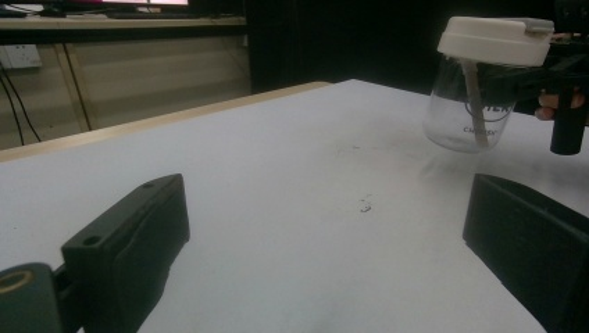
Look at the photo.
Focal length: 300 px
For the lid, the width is 33 millimeters.
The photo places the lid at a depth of 233 millimeters.
